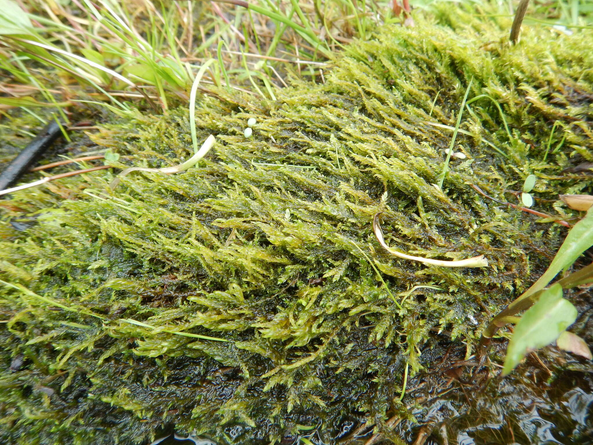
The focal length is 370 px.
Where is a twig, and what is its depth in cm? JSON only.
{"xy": [521, 207], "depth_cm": 12.9}
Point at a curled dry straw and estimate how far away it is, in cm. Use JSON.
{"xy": [434, 262], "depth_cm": 11.3}
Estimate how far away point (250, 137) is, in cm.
14.9
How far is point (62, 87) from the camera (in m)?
0.171
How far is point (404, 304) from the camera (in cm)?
11.6
